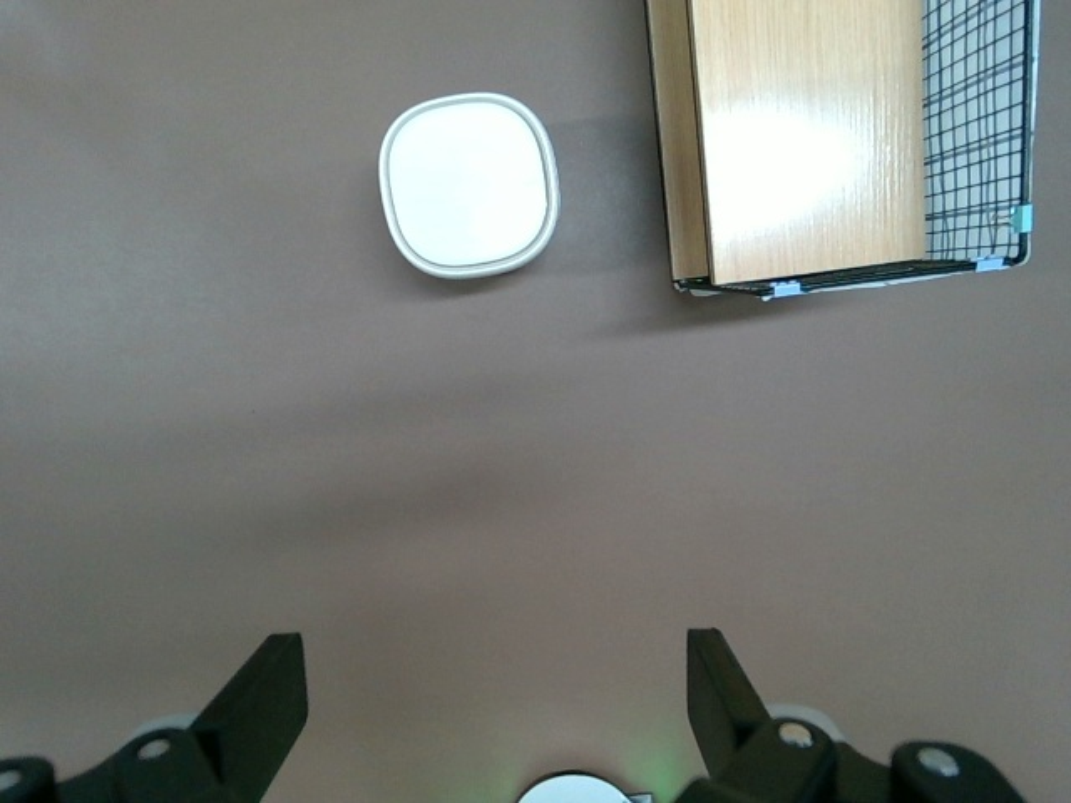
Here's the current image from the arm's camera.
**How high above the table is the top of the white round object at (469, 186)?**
It reaches 142 mm.

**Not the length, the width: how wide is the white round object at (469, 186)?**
130 mm

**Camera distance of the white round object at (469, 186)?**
About 480 mm from the camera.

